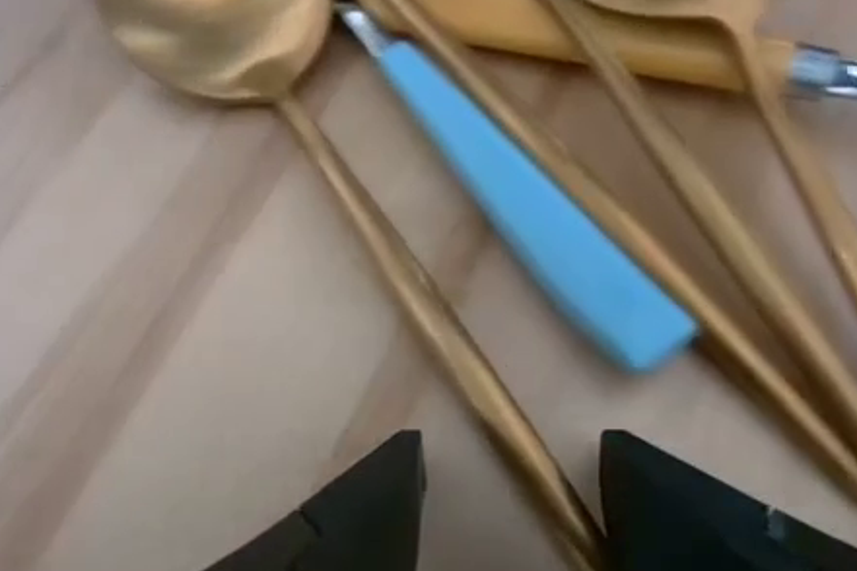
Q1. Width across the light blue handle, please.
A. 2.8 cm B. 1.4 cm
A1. B. 1.4 cm

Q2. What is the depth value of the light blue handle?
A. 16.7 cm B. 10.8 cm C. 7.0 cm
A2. B. 10.8 cm

